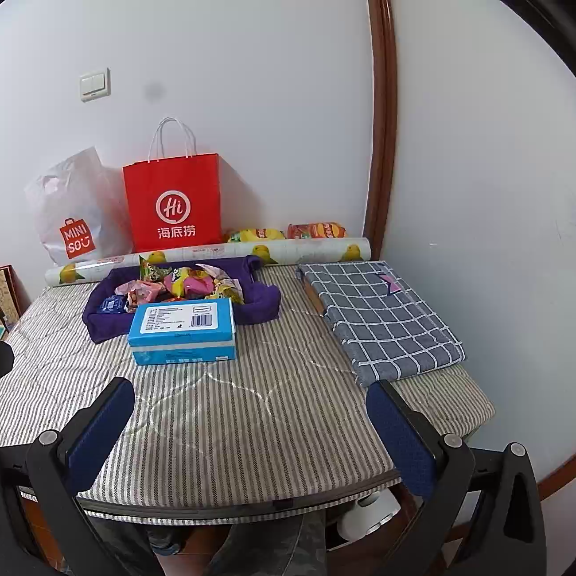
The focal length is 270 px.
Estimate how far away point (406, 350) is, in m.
0.382
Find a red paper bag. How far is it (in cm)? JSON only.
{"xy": [173, 195], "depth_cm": 59.1}
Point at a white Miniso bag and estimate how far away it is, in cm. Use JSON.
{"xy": [76, 203], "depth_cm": 52.2}
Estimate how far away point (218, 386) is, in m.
0.360
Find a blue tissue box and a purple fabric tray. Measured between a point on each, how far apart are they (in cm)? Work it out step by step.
Blue tissue box: at (192, 331), depth ≈ 37.4 cm
Purple fabric tray: at (261, 306), depth ≈ 46.7 cm
Difference across the image ≈ 10.5 cm
Depth difference = 46.7 - 37.4 = 9.3 cm
Total distance = √(difference across the image² + depth difference²) = √(10.5² + 9.3²) = 14.0 cm
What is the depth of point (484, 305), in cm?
40.9
